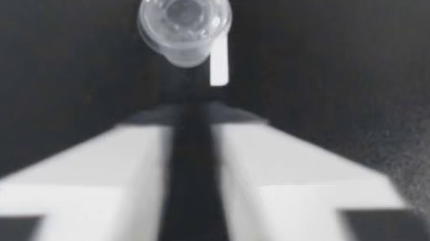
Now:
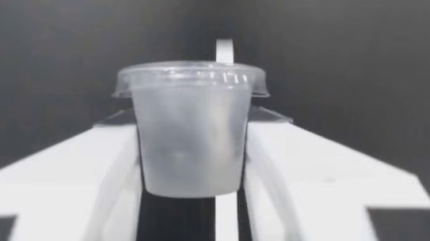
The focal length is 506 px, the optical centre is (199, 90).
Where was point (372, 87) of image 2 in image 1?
out of view
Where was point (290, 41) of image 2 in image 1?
out of view
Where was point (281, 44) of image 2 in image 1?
out of view
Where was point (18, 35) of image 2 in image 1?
out of view
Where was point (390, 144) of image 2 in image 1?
out of view
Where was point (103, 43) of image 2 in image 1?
out of view
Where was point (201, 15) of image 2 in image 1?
out of view
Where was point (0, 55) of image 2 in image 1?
out of view
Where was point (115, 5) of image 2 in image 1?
out of view
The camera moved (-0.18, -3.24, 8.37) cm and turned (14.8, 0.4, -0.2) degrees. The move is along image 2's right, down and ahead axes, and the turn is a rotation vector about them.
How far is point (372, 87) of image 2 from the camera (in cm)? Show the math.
Same point in image 1: out of view, so can't triangulate
Depth by eye ≈ 23.1 cm
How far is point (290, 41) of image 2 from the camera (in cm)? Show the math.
Same point in image 1: out of view, so can't triangulate
Depth by eye ≈ 23.6 cm
